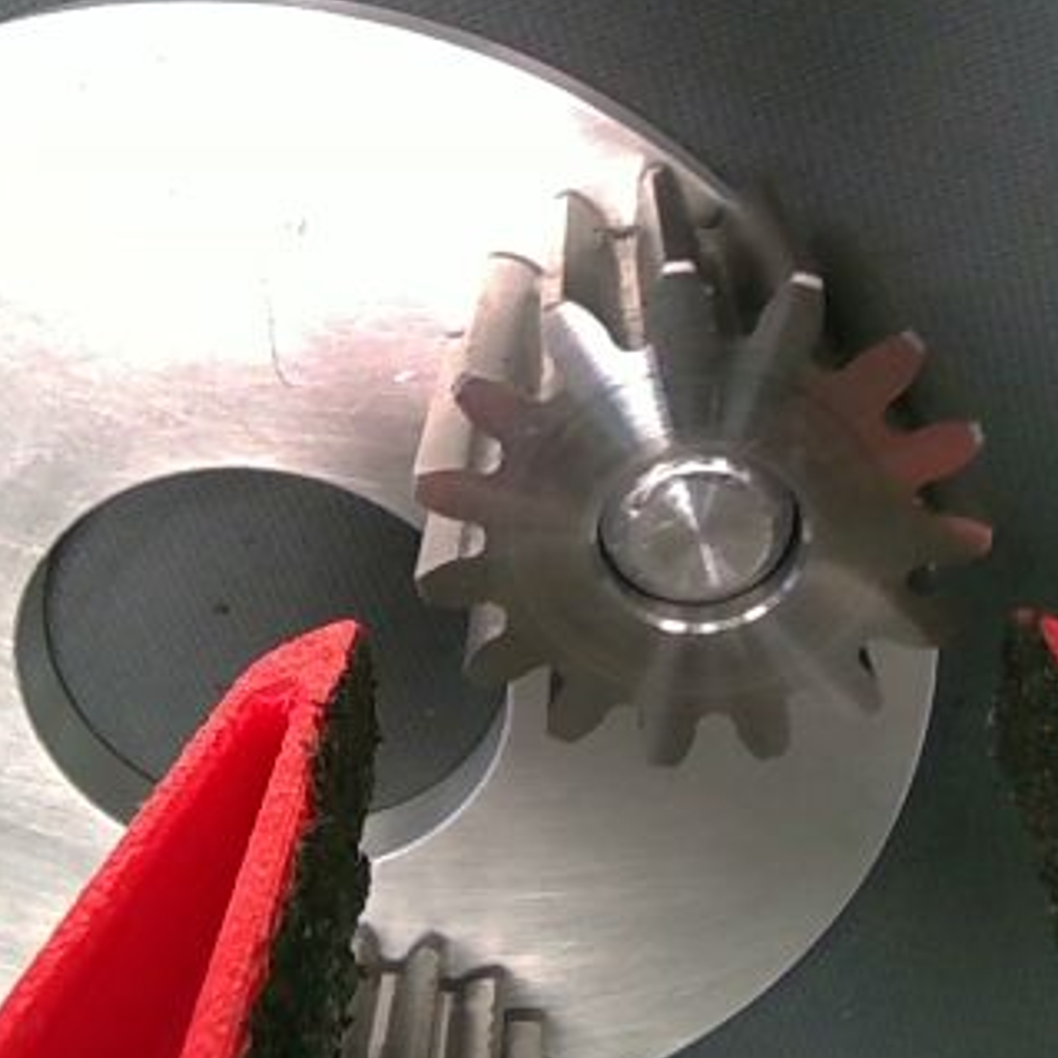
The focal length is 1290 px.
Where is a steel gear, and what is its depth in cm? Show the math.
Pixel: (681, 522)
Opposite edges: (462, 342), (904, 642)
Apparent size = √((904 − 462)² + (642 − 342)²) = 534 px
Actual size ≈ 3.9 cm
Depth = focal length × actual size / apparent size = 1290 × 3.9 / 534 = 9.4 cm
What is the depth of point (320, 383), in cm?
12.0
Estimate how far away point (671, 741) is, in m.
0.105
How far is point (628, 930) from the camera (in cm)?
14.9
